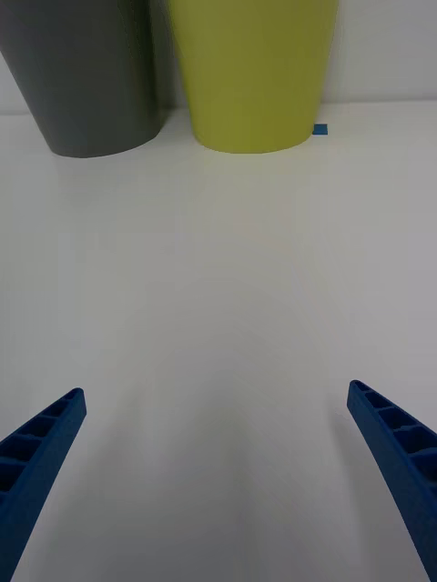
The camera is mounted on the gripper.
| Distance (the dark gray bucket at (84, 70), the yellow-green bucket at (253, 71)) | 0.181 m |
